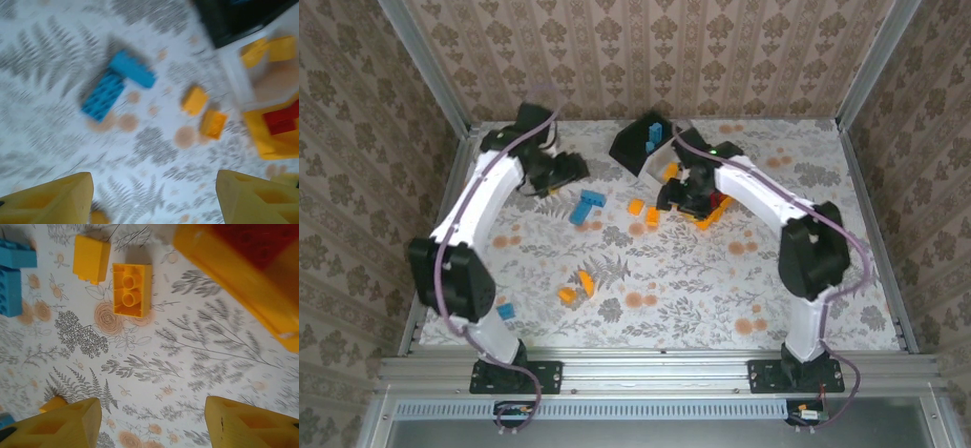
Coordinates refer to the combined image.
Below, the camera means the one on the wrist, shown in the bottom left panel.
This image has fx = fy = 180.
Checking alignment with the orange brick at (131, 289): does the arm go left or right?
Left!
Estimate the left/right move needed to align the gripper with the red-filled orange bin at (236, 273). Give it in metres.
Probably 0.054 metres right.
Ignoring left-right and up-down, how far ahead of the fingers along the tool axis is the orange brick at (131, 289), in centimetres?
Looks like 10.4 centimetres.
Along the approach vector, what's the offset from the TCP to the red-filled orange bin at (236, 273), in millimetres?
Close to 53 millimetres.
